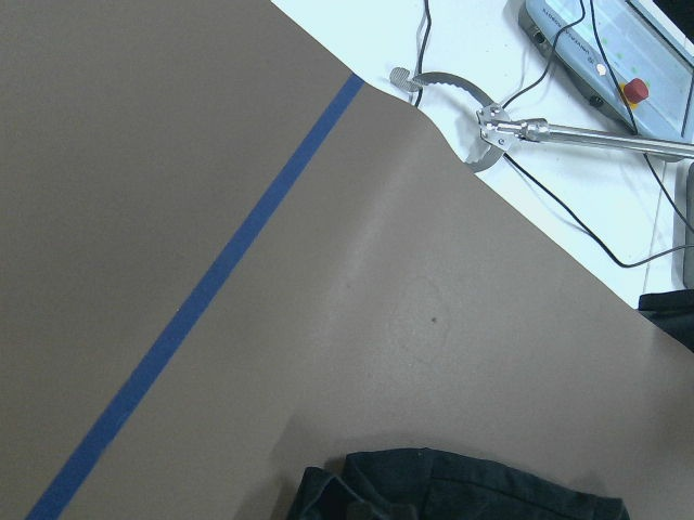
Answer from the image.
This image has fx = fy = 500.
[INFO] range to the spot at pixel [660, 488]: 351 millimetres
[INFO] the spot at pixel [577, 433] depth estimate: 331 millimetres
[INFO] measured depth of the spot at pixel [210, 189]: 268 millimetres
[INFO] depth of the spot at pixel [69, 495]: 201 millimetres
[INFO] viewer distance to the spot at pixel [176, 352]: 235 millimetres
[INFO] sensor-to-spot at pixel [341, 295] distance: 283 millimetres
